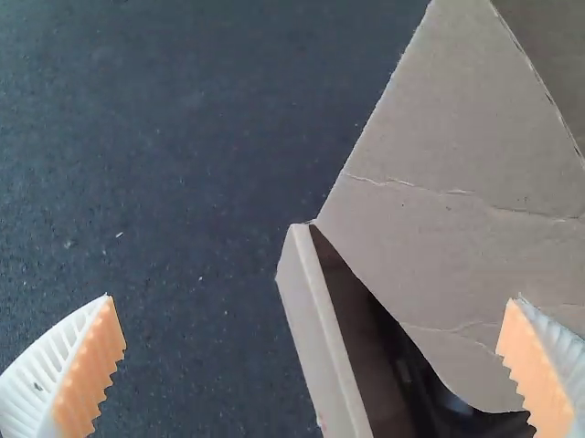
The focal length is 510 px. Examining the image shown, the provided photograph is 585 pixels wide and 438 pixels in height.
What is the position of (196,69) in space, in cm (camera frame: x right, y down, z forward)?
(-7.7, -10.2, 30.3)

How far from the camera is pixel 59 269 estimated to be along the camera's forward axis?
24.5 cm

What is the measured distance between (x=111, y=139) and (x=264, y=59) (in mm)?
112

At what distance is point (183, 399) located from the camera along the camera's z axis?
23.1 cm

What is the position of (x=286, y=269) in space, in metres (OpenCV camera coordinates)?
(-0.012, 0.017, 0.211)

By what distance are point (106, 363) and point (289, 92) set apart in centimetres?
22.8

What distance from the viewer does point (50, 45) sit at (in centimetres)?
29.8

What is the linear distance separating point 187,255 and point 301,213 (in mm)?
66

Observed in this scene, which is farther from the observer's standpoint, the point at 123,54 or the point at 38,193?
the point at 123,54

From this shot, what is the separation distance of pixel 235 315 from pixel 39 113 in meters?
0.187

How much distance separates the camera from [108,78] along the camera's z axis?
0.293 meters

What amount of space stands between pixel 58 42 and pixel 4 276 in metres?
0.177

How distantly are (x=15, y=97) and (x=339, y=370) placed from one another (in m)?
0.283

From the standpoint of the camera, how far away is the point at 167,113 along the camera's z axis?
28.8cm

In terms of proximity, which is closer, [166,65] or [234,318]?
[234,318]

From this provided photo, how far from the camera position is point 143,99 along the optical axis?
11.42 inches

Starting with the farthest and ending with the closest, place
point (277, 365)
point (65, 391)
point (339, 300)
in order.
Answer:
point (277, 365)
point (339, 300)
point (65, 391)

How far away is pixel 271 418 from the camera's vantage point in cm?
23.4

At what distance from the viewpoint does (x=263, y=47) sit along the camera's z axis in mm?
316

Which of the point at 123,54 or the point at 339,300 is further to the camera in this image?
the point at 123,54

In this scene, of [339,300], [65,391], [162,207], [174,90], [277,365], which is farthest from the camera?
[174,90]

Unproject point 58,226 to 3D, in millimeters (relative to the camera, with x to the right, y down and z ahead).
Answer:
(-147, -1, 253)

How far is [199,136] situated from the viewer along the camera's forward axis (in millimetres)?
285
